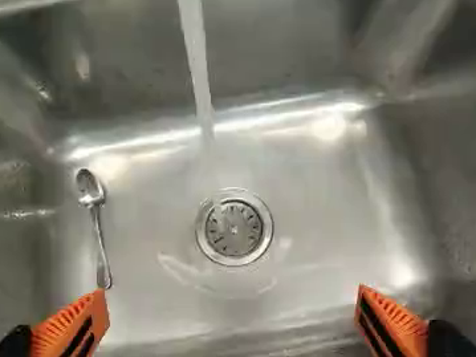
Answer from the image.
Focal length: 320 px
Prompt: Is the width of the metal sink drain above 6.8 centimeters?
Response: yes

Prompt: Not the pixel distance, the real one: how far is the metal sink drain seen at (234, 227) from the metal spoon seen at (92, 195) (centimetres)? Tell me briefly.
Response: About 21.1 centimeters.

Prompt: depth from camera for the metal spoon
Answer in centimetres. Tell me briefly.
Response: Its depth is about 45.7 centimeters.

